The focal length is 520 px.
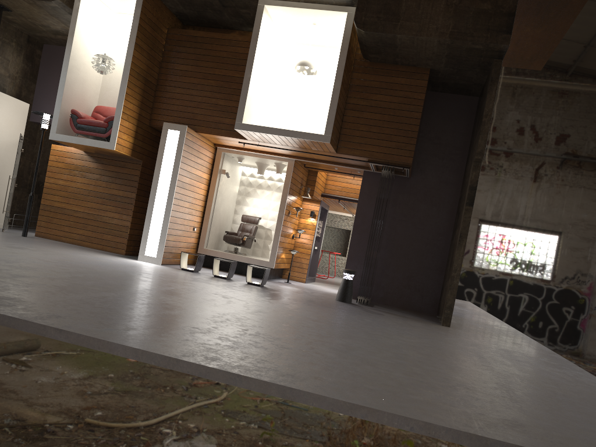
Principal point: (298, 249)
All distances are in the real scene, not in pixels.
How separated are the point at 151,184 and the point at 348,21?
19.3ft

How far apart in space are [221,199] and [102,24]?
16.0 ft

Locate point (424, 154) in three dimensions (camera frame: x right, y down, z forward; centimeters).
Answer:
(293, -219, 1194)

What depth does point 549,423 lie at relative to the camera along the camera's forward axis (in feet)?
13.2

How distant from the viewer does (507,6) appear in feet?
29.4

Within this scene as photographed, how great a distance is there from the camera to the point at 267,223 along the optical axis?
14.3 metres

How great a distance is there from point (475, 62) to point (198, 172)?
6445 millimetres

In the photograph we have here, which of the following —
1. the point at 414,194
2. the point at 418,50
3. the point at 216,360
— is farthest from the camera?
the point at 414,194

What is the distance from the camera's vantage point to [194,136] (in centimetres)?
1160

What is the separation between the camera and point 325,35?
37.3 ft

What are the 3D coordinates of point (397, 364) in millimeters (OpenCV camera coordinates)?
(1007, 1164, 5199)

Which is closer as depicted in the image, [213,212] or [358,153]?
[358,153]

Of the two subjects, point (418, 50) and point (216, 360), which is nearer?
point (216, 360)

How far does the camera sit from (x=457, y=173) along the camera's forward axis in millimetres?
11778

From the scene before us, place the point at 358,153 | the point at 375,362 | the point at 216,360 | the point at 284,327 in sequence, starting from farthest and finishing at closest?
the point at 358,153, the point at 284,327, the point at 375,362, the point at 216,360

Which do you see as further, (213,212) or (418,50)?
(213,212)

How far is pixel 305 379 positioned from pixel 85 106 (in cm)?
1026

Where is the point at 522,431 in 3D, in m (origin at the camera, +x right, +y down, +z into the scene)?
(1.59, 1.29, 3.64)

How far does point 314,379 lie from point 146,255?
8108 mm

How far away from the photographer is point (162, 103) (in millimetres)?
11858

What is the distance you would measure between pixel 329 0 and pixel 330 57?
1928 millimetres

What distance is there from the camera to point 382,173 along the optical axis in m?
11.0

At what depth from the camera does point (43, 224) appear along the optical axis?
40.7 feet
